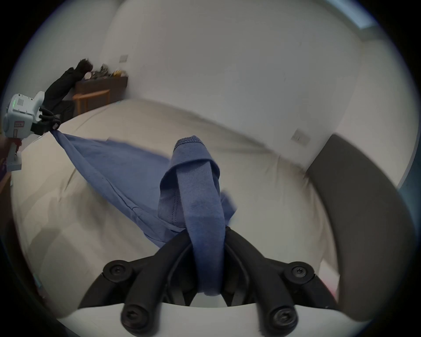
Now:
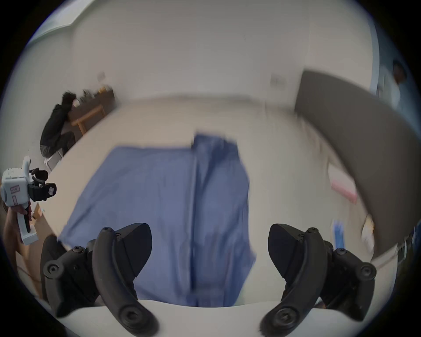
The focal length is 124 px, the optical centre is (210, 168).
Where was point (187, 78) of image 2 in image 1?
[204, 99]
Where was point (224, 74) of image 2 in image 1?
[247, 110]
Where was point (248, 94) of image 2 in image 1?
[265, 141]
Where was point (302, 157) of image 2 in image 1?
[298, 252]
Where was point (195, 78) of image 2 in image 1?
[214, 102]
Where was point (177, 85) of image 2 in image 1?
[192, 102]
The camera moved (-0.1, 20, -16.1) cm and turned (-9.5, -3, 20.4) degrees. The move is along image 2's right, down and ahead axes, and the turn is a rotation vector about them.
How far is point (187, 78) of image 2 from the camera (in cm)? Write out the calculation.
In image 1: (204, 99)
Lens distortion: too large to triangulate
Estimated depth: about 106.6 cm
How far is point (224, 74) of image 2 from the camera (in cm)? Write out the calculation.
In image 1: (247, 110)
Lens distortion: too large to triangulate
Estimated depth: about 100.8 cm
